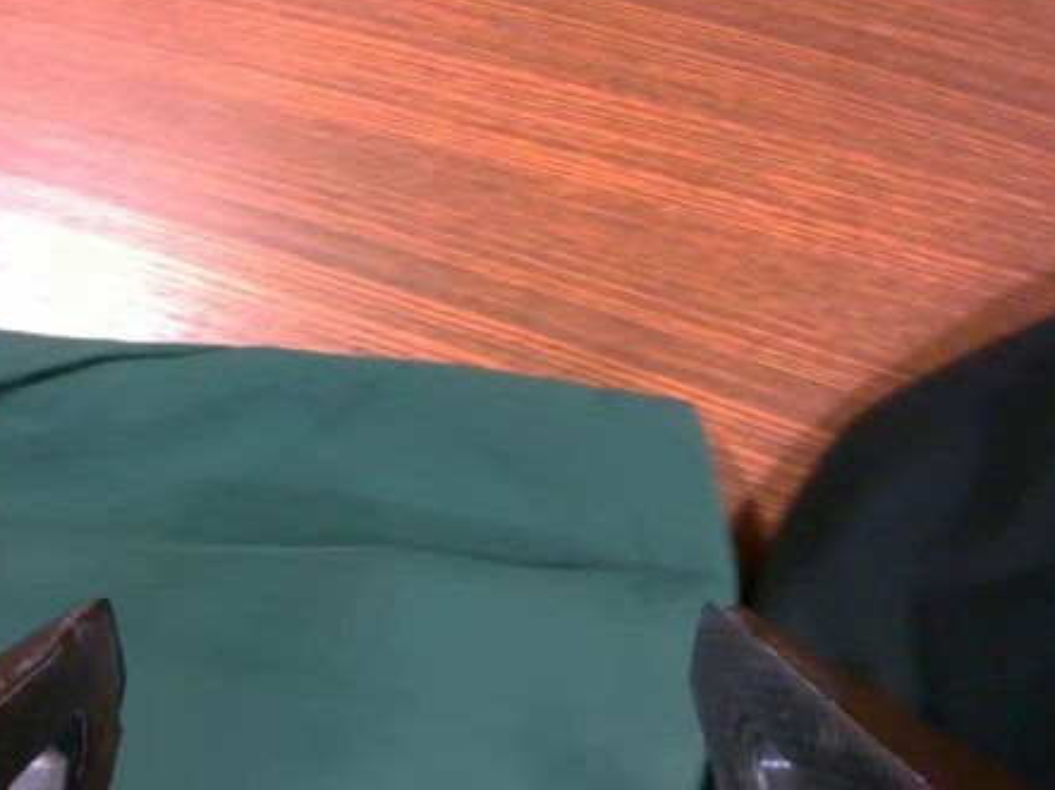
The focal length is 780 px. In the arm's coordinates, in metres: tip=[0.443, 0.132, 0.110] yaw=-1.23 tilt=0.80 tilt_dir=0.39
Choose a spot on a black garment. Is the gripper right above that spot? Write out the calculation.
Black garment: pixel (984, 570)
Spot straight below the gripper: (446, 651)
Gap right in the picture ≈ 0.124 m
Gap up in the picture ≈ 0.019 m
Picture right, in the arm's axes = (cos(yaw), sin(yaw)) = (cos(-1.23), sin(-1.23)) = (0.334, -0.942)
Picture up, in the arm's axes = (-sin(yaw), cos(yaw)) = (0.942, 0.334)
Move = gap right × picture right + gap up × picture up = 0.124 × (0.334, -0.942) + 0.019 × (0.942, 0.334) = (0.059, -0.110) m
Target = tip + move = (0.443, 0.132) + (0.059, -0.110) = (0.502, 0.022) m
Distance to move = √(0.059² + (-0.110)²) = 0.125 m
Lined up (within 0.02 m)? 0.125 ≥ 0.02, so no
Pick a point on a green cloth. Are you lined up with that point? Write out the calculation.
Green cloth: pixel (398, 547)
Spot straight below the gripper: (446, 651)
Gap right in the picture ≈ -0.012 m
Gap up in the picture ≈ 0.028 m
Picture right, in the arm's axes = (cos(yaw), sin(yaw)) = (cos(-1.23), sin(-1.23)) = (0.334, -0.942)
Picture up, in the arm's axes = (-sin(yaw), cos(yaw)) = (0.942, 0.334)
Move = gap right × picture right + gap up × picture up = -0.012 × (0.334, -0.942) + 0.028 × (0.942, 0.334) = (0.022, 0.021) m
Target = tip + move = (0.443, 0.132) + (0.022, 0.021) = (0.465, 0.153) m
Distance to move = √(0.022² + 0.021²) = 0.030 m
Lined up (within 0.02 m)? 0.030 ≥ 0.02, so no
